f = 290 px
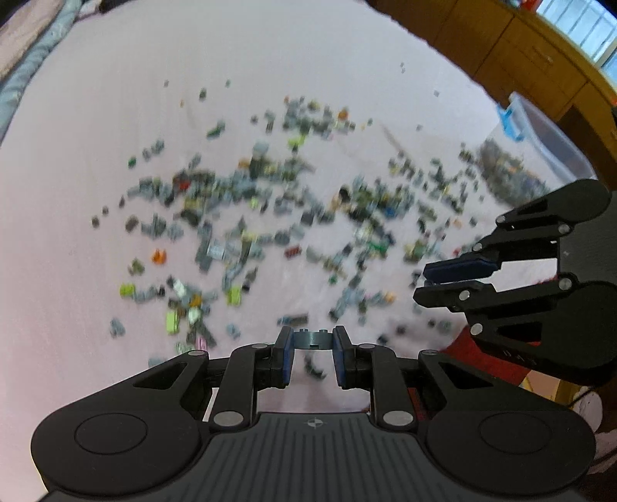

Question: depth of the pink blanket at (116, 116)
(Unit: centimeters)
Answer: 32.4 centimetres

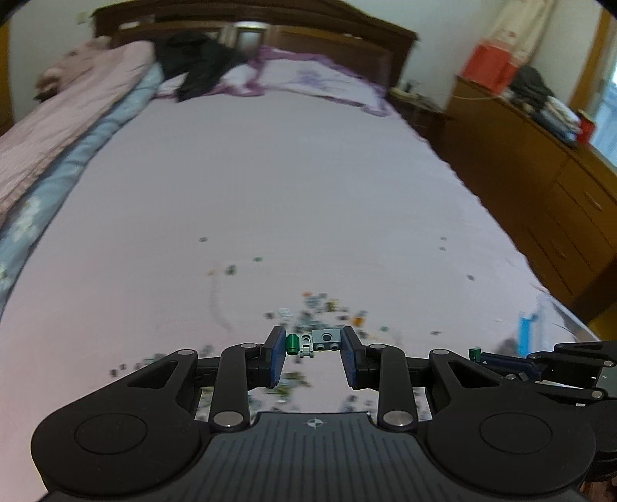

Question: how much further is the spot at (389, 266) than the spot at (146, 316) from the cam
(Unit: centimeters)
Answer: 18.8 centimetres

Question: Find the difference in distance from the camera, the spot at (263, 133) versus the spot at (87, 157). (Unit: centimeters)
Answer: 25.7 centimetres

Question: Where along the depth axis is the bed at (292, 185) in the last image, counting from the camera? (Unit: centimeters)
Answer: 66.9 centimetres

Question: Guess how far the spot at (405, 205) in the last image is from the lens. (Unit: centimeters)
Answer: 73.0 centimetres

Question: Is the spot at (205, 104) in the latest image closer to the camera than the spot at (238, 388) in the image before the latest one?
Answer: No

